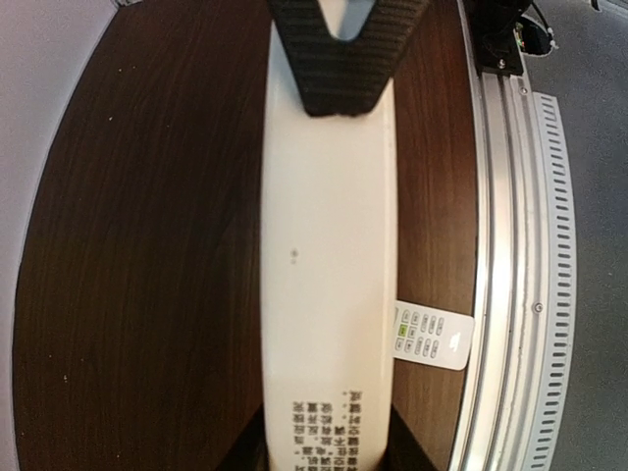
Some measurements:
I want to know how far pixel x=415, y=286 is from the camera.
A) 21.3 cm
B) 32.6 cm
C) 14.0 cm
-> B) 32.6 cm
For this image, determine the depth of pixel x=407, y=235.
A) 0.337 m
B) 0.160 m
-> A) 0.337 m
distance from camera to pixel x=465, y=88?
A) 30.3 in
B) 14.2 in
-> B) 14.2 in
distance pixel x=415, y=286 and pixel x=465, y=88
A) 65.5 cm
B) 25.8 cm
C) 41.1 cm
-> B) 25.8 cm
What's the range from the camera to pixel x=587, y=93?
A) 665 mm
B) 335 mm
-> B) 335 mm
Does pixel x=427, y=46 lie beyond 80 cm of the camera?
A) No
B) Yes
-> A) No
